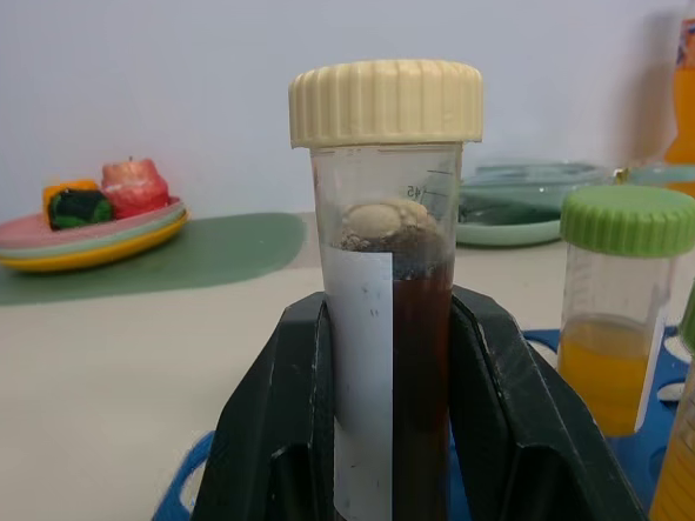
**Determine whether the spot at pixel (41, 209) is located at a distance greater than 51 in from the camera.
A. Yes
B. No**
B. No

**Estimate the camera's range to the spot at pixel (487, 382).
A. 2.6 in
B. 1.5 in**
A. 2.6 in

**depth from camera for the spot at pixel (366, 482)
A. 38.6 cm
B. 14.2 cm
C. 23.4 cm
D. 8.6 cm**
D. 8.6 cm

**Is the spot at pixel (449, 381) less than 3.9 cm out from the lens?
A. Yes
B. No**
B. No

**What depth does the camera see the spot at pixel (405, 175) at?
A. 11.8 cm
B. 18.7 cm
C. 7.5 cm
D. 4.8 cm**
C. 7.5 cm

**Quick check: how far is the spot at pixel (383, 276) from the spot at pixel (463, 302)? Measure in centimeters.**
1.7 cm.

